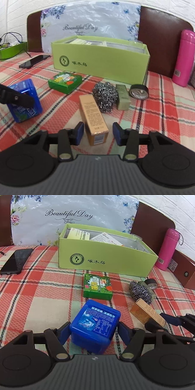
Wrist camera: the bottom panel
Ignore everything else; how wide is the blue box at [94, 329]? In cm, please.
4.9
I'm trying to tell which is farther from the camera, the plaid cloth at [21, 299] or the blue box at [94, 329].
plaid cloth
